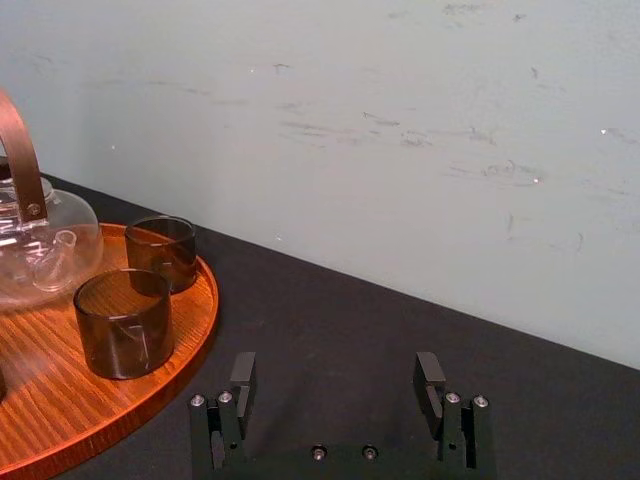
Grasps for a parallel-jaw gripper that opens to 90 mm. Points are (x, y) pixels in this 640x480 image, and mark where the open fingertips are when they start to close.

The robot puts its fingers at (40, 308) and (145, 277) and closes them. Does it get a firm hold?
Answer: No

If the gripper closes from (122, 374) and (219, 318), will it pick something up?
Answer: No

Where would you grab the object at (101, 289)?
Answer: [[61, 334], [184, 312]]

